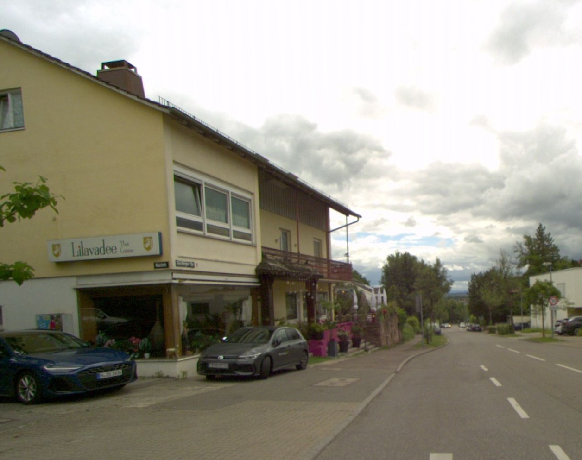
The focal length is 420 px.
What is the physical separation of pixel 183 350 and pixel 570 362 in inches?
495

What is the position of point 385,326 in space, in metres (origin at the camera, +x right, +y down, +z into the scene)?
(6.00, 6.10, 26.15)

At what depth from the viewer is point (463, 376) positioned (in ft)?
35.0

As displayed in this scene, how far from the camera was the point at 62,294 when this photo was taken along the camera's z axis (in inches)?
555

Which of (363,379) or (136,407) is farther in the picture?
(363,379)

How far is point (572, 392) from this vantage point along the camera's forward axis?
23.7ft

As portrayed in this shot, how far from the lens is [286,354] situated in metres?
12.5

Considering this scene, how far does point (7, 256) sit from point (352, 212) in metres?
14.8

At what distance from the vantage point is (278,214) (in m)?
21.3

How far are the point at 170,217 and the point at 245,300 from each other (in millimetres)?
4337

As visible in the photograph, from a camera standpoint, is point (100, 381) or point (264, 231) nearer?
point (100, 381)

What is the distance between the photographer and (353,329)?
73.5 ft

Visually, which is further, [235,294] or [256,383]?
[235,294]

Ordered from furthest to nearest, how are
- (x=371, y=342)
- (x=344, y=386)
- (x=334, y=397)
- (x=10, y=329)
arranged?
1. (x=371, y=342)
2. (x=10, y=329)
3. (x=344, y=386)
4. (x=334, y=397)

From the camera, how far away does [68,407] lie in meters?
9.75

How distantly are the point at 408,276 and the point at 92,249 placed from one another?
2437 inches

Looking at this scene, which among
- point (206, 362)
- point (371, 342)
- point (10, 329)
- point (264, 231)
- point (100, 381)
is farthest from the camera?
point (371, 342)

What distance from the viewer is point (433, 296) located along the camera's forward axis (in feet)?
95.0

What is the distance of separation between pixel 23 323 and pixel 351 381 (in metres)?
9.61

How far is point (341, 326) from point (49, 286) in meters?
12.6

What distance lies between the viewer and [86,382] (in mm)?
9463

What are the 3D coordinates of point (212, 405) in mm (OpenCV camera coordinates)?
(-1494, 3529, 8796)

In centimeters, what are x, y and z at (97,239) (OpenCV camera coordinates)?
(-492, 43, 1364)
